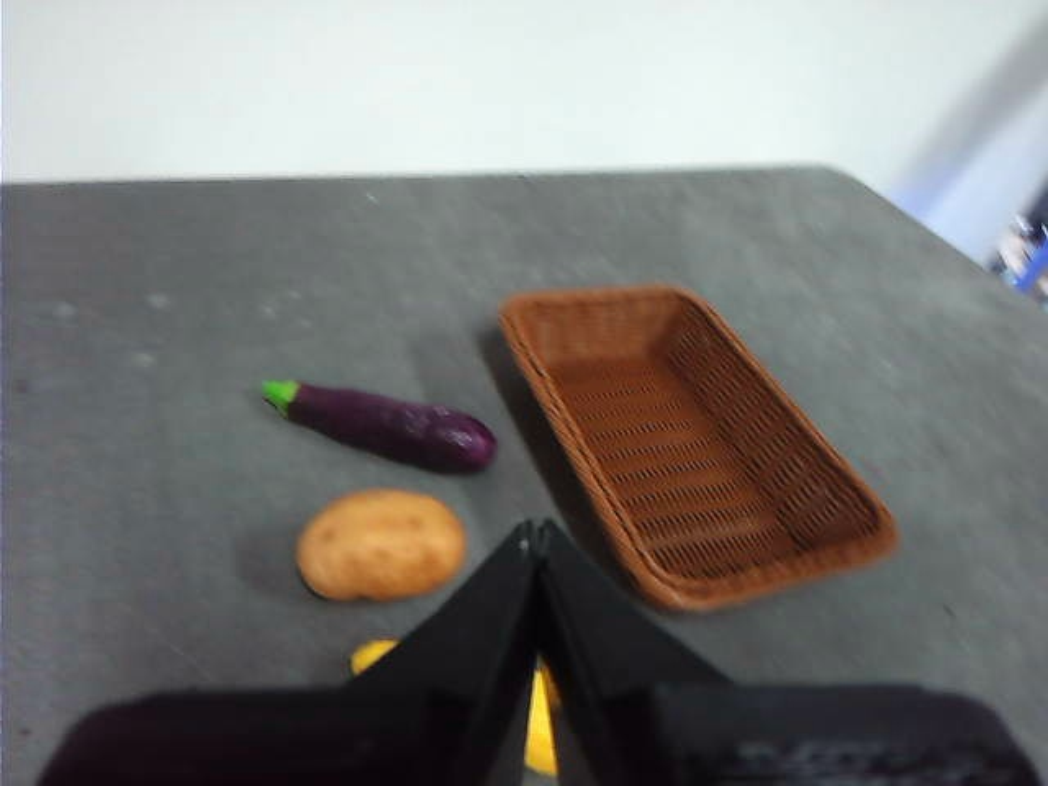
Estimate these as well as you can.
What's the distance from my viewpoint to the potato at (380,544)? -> Around 0.404 m.
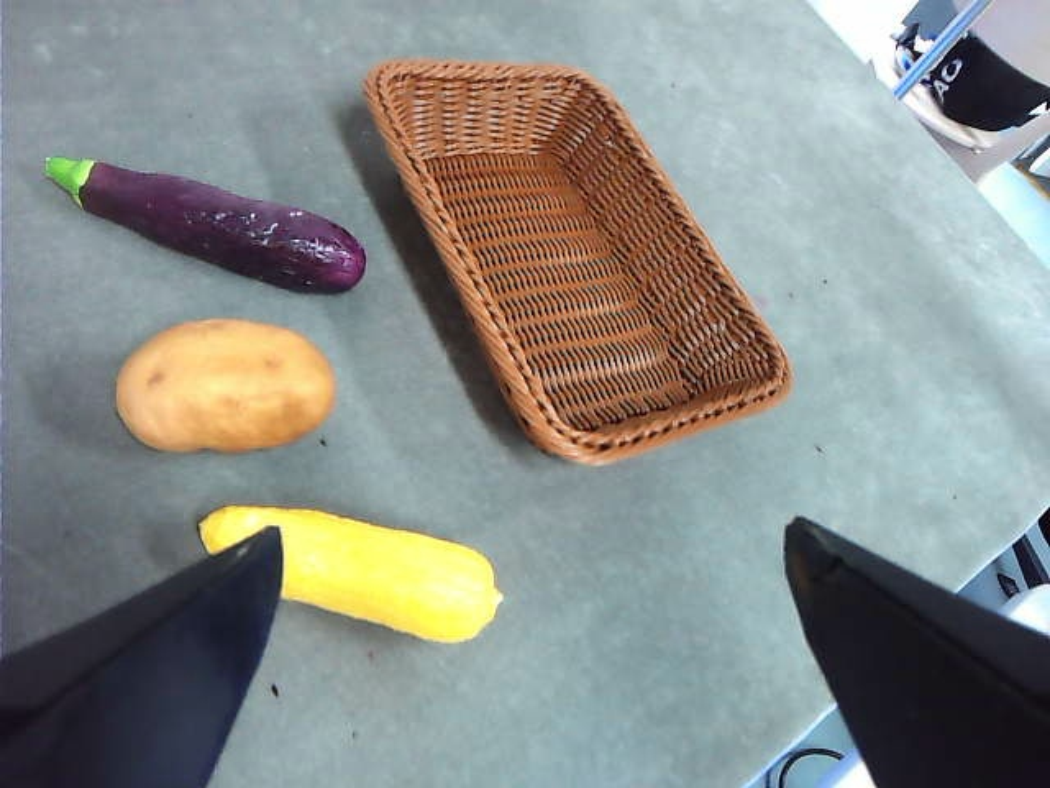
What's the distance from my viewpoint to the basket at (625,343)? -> Around 0.506 m.
